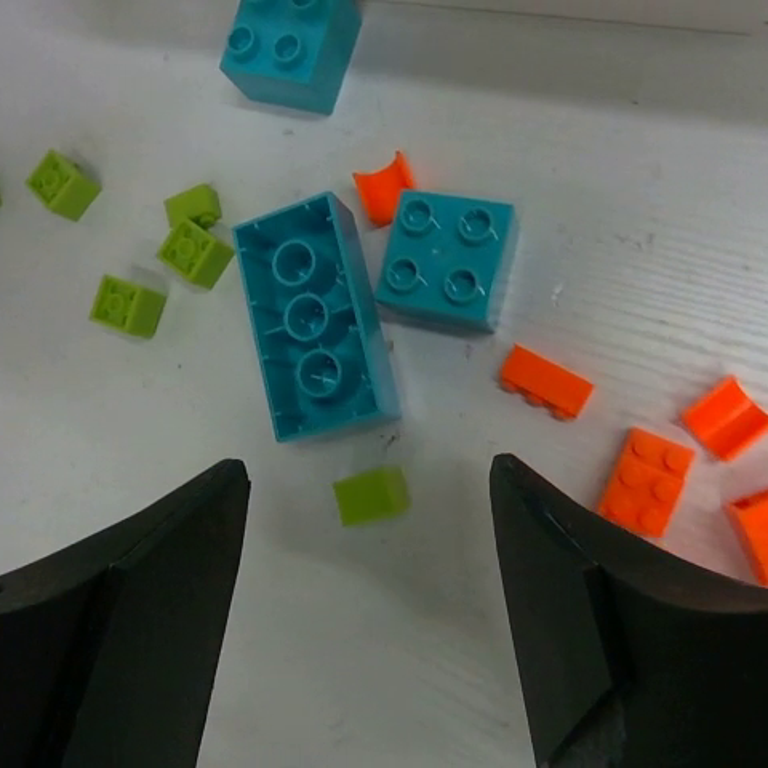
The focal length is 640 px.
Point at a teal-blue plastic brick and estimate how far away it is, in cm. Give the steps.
Location: (328, 380)
Opposite edges: (291, 206), (339, 428)
Size in the image = √((339 - 291)² + (428 - 206)²) = 227 px
Actual size ≈ 6.3 cm
Distance from the camera = focal length · actual size / size in the image = 640 · 6.3 / 227 = 17.8 cm
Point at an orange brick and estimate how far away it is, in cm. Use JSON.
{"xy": [648, 479], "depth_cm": 15.6}
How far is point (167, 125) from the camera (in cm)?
21.7
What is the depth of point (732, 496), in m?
0.16
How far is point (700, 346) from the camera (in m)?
0.17
